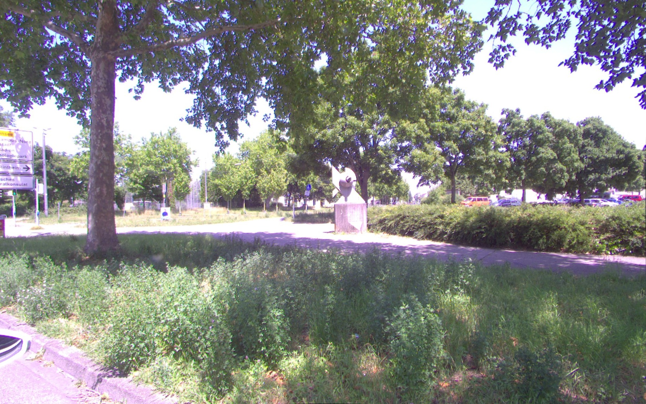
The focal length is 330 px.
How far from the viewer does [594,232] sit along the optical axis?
9102mm

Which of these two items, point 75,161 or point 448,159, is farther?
point 75,161

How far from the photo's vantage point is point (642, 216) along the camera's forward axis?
8570 mm

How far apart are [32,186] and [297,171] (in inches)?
642

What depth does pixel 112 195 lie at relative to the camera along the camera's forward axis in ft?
27.8

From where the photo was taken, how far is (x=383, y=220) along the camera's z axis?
15715mm

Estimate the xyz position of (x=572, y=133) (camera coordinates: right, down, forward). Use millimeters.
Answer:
(22827, -6605, 30220)

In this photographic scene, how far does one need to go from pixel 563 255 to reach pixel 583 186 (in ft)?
110

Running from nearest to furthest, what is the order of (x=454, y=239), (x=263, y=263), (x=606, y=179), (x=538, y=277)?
1. (x=538, y=277)
2. (x=263, y=263)
3. (x=454, y=239)
4. (x=606, y=179)

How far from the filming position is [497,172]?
3182 centimetres

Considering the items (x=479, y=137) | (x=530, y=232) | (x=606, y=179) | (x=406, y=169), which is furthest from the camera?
(x=606, y=179)

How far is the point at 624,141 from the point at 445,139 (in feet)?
65.1

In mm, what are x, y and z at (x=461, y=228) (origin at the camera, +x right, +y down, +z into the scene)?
(4665, 658, 11204)

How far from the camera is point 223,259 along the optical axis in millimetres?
7170

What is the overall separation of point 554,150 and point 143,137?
56.1 metres

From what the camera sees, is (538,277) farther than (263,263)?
No

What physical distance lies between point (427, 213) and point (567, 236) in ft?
15.7

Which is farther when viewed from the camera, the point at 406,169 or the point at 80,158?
the point at 80,158

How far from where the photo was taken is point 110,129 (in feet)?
27.5

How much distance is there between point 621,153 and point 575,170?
606cm

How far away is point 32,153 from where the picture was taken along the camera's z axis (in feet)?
49.9

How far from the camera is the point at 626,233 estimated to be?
8.69 m

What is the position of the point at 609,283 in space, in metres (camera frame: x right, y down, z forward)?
(4.39, 1.11, 5.06)
